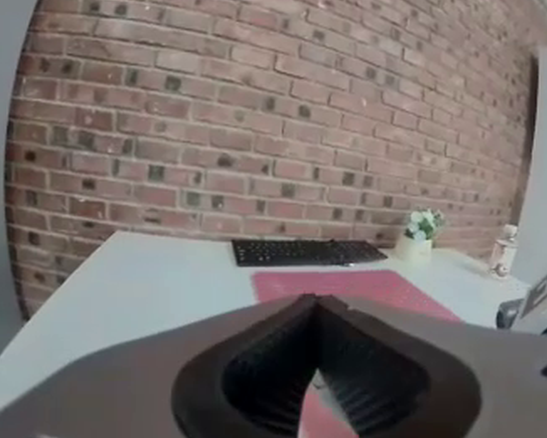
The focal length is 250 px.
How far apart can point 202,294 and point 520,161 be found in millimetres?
1656

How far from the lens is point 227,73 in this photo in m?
0.595

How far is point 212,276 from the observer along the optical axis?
1.769 ft

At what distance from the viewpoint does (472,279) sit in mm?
634

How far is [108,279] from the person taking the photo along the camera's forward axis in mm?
447

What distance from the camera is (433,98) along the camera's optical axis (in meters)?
0.749

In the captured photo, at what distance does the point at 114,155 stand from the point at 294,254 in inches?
20.82

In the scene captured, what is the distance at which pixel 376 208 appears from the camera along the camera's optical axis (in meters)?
0.826

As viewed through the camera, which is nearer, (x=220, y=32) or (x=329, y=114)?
(x=220, y=32)

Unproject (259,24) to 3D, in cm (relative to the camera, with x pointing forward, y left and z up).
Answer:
(56.6, 5.6, 52.3)

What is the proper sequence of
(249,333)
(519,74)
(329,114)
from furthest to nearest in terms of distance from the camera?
(519,74) → (329,114) → (249,333)

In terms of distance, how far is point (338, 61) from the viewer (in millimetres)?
642

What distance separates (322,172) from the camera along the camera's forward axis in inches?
29.10

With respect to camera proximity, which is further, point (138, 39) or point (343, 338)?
point (138, 39)

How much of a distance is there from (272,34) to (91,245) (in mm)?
771

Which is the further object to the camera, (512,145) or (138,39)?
(512,145)

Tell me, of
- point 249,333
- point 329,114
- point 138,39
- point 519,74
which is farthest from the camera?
point 519,74

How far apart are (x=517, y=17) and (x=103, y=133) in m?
2.008

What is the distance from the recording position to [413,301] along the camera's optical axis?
0.511 metres

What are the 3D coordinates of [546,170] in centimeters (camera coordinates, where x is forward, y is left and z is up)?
(84.7, -140.7, 19.4)

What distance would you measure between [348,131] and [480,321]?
61.8 centimetres

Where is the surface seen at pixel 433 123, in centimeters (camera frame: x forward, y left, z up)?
(78.1, -60.0, 34.9)

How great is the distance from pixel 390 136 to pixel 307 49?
1.298ft
